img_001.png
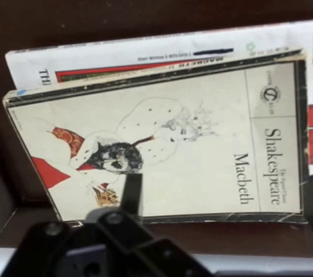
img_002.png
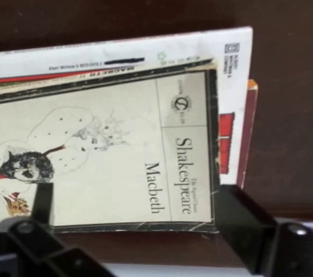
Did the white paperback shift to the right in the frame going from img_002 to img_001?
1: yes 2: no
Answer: 1
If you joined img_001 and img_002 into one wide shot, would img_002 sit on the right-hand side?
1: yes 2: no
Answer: 1
